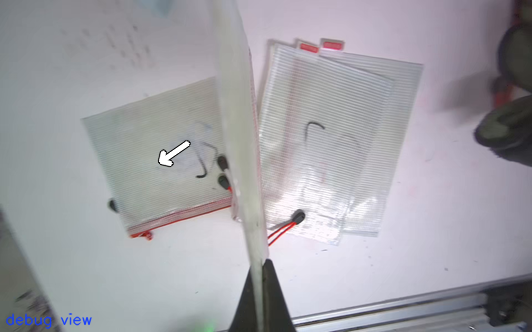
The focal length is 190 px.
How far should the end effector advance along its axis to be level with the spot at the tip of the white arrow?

Approximately 19.0 cm.

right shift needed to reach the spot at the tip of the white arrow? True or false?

False.

